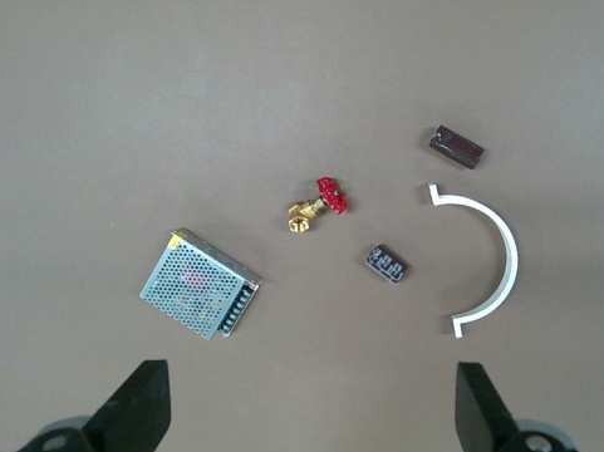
real distance the surface at (470, 414) to the surface at (293, 355) (m) ... 0.56
the surface at (402, 435) depth from viewpoint (m) ... 0.67
sensor-to-surface at (437, 313) distance (m) ... 0.63
